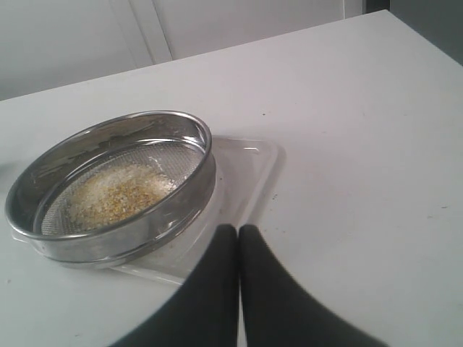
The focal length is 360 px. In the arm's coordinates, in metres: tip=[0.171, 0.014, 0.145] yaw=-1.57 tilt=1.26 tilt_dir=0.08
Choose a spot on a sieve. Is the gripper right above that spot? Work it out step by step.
Sieve: at (145, 224)
Where the gripper would land: below the image
Gap right in the image ≈ -0.101 m
Gap up in the image ≈ 0.133 m
Image right, in the arm's axes = (cos(yaw), sin(yaw)) = (cos(-1.57), sin(-1.57)) = (0.001, -1.000)
Image up, in the arm's axes = (-sin(yaw), cos(yaw)) = (1.000, 0.001)
Move = gap right × image right + gap up × image up = -0.101 × (0.001, -1.000) + 0.133 × (1.000, 0.001) = (0.133, 0.101) m
New position = tip + move = (0.171, 0.014) + (0.133, 0.101) = (0.304, 0.115) m
Distance to move = √(0.133² + 0.101²) = 0.167 m
Lined up (within 0.02 m)? 0.167 ≥ 0.02, so no
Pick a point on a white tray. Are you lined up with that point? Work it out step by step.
White tray: at (253, 163)
Where the gripper would land: below the image
Gap right in the image ≈ -0.007 m
Gap up in the image ≈ 0.246 m
Image right, in the arm's axes = (cos(yaw), sin(yaw)) = (cos(-1.57), sin(-1.57)) = (0.001, -1.000)
Image up, in the arm's axes = (-sin(yaw), cos(yaw)) = (1.000, 0.001)
Move = gap right × image right + gap up × image up = -0.007 × (0.001, -1.000) + 0.246 × (1.000, 0.001) = (0.246, 0.007) m
New position = tip + move = (0.171, 0.014) + (0.246, 0.007) = (0.417, 0.021) m
Distance to move = √(0.246² + 0.007²) = 0.246 m
Lined up (within 0.02 m)? 0.246 ≥ 0.02, so no
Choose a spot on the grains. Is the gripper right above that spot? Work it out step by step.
Grains: at (116, 194)
Where the gripper would land: below the image
Gap right in the image ≈ -0.151 m
Gap up in the image ≈ 0.197 m
Image right, in the arm's axes = (cos(yaw), sin(yaw)) = (cos(-1.57), sin(-1.57)) = (0.001, -1.000)
Image up, in the arm's axes = (-sin(yaw), cos(yaw)) = (1.000, 0.001)
Move = gap right × image right + gap up × image up = -0.151 × (0.001, -1.000) + 0.197 × (1.000, 0.001) = (0.197, 0.151) m
New position = tip + move = (0.171, 0.014) + (0.197, 0.151) = (0.368, 0.165) m
Distance to move = √(0.197² + 0.151²) = 0.248 m
Lined up (within 0.02 m)? 0.248 ≥ 0.02, so no
